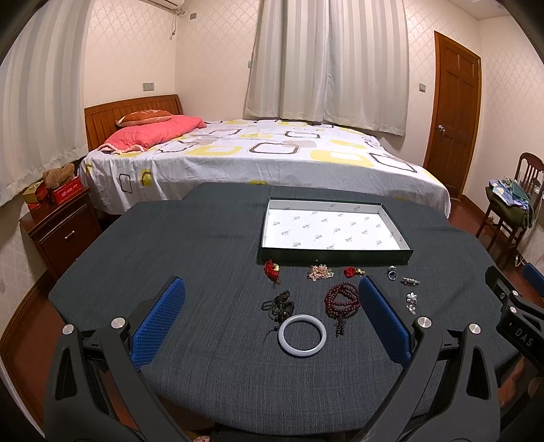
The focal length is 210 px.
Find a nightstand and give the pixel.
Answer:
(61,223)

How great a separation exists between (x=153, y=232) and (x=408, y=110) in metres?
2.40

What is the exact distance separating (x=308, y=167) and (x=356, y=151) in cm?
36.6

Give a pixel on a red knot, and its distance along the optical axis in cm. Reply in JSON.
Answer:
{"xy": [271, 270], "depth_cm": 37.0}

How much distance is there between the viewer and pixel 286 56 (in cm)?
153.5

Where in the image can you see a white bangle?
[302, 334]

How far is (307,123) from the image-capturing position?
1.88m

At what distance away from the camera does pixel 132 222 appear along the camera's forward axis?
0.50 meters

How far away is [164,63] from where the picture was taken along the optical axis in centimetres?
156.9

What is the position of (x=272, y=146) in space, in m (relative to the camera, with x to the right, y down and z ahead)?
(-0.002, -0.360, 0.981)

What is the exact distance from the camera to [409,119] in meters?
1.69

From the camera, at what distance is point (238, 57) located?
1.67m

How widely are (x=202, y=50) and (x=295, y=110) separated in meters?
1.28

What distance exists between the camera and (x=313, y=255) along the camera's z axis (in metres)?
0.39

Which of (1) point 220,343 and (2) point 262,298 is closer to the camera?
(1) point 220,343

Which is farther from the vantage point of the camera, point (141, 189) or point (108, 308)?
point (141, 189)

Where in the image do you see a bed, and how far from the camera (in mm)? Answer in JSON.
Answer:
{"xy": [258, 152], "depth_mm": 869}

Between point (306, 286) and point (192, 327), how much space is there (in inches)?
7.93

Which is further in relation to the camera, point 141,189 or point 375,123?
point 375,123

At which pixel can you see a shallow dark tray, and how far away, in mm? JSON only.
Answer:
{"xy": [334, 256], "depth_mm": 385}

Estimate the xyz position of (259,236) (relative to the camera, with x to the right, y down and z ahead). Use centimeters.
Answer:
(-2.8, 3.7, 46.9)

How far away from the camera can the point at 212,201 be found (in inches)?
23.71
